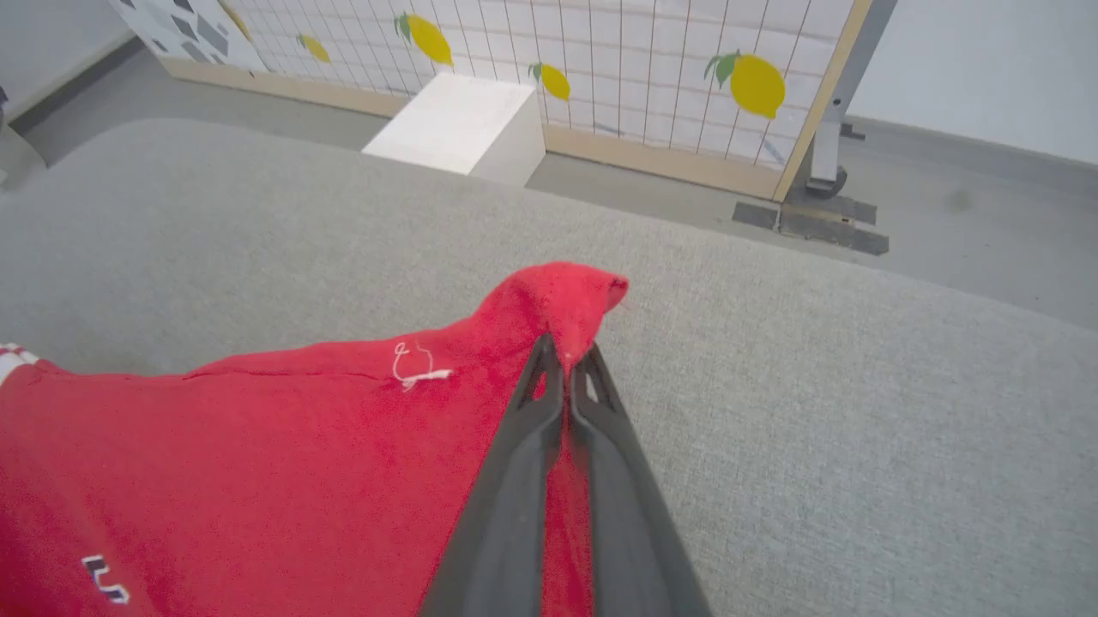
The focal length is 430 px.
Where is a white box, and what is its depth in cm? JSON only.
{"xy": [455, 119], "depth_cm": 75.3}
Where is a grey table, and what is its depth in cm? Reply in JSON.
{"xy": [858, 410], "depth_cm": 20.9}
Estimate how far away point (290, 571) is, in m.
0.172
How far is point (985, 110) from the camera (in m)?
0.649
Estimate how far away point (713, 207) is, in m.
0.767
